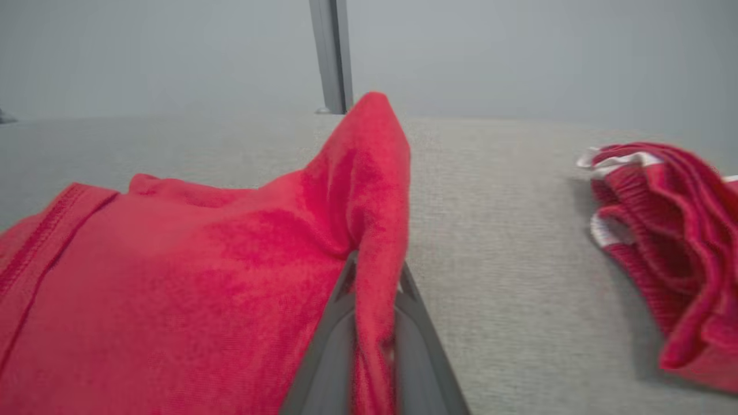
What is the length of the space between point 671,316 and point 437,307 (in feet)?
0.355

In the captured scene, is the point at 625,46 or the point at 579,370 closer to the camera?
the point at 579,370

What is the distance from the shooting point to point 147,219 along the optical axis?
160 mm

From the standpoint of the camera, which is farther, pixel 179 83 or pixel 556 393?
pixel 179 83

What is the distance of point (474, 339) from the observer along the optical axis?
127 mm

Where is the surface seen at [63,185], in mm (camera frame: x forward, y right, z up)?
(219, -243, 36)

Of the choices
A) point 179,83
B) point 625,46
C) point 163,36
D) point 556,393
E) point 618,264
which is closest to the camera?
point 556,393

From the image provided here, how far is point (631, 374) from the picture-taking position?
116 millimetres

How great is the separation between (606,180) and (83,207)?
0.315 m

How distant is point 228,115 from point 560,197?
0.338 meters

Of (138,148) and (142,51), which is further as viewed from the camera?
(142,51)

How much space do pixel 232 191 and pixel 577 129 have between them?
13.11 inches

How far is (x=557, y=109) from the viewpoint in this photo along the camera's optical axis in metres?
0.566

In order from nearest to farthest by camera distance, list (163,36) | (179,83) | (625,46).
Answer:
(625,46)
(163,36)
(179,83)

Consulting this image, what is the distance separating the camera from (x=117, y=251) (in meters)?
0.145

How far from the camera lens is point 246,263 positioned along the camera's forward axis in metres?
0.140

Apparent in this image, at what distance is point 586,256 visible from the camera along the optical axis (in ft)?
0.523

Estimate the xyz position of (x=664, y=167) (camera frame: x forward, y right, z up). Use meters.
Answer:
(0.134, 0.148, 0.031)

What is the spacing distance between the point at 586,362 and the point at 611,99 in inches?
25.37

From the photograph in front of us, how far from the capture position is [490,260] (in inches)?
6.19

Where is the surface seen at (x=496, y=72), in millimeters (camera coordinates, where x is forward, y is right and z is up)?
(541, 249, 305)

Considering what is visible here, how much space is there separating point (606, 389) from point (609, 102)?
65.2cm

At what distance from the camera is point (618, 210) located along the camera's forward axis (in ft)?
0.503
